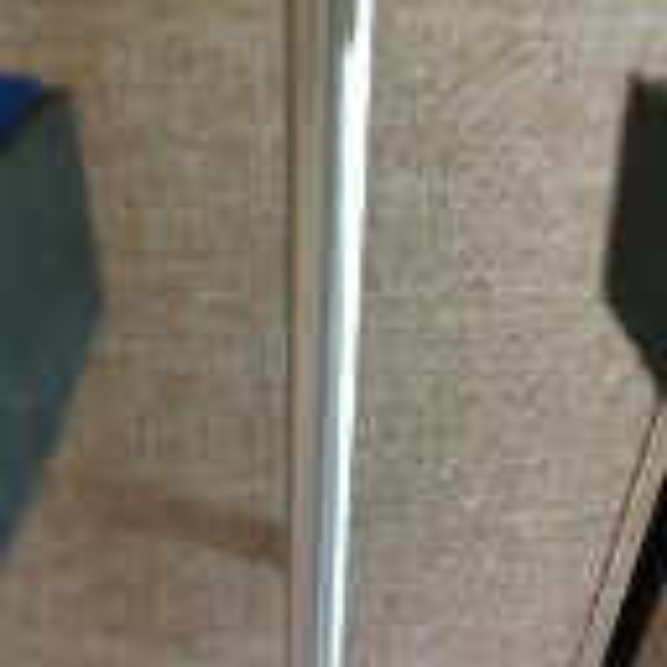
Tell me how far into the scene the spot at pixel (482, 44) sits, measured from the camera.
Options: 12.2 centimeters | 18.8 centimeters
=> 18.8 centimeters
From the camera, how far is the spot at pixel (591, 445)?
Options: 25.4 centimeters | 14.3 centimeters | 8.0 centimeters | 4.5 centimeters
=> 25.4 centimeters
How far into the scene is the spot at pixel (466, 70), counting from the camera?
Options: 19.0 centimeters | 11.1 centimeters
=> 19.0 centimeters
distance camera the spot at pixel (429, 65)
Options: 146.5 centimeters | 37.3 centimeters | 74.0 centimeters | 18.8 centimeters
=> 18.8 centimeters
